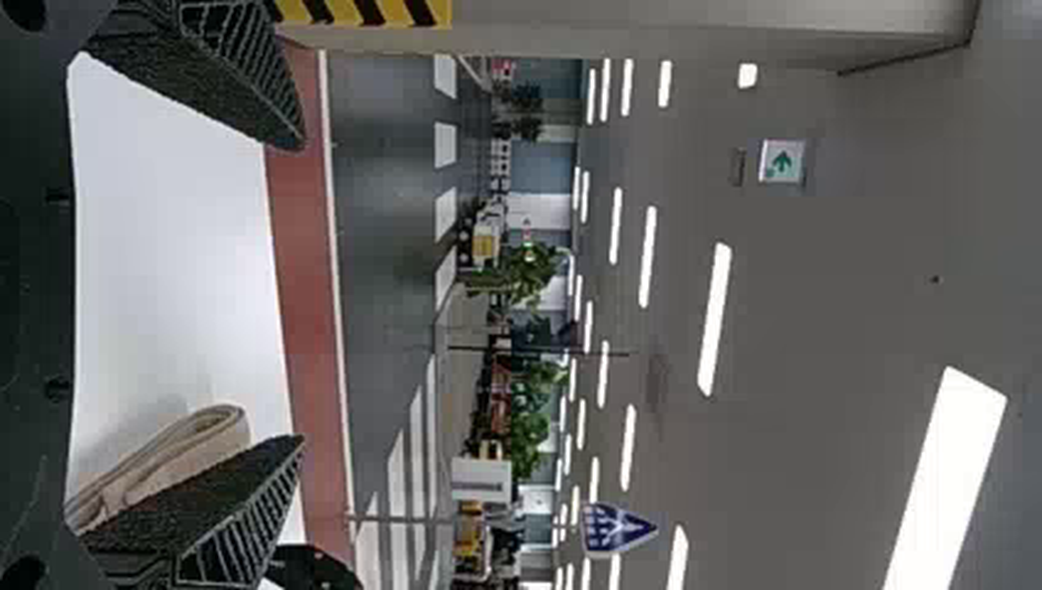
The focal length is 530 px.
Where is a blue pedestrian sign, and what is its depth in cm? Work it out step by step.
Position in the image: (618, 532)
Endpoints: (583, 531), (657, 531)
Span in pixels = 657 - 583 = 74 px
True span ≈ 48.8 cm
Depth = focal length * true span / span in pixels = 530 * 48.8 / 74 = 349.5 cm
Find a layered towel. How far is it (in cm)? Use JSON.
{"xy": [205, 438], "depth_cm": 41.9}
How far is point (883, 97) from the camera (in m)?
2.41
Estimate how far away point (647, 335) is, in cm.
653.8
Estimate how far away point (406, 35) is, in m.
2.30
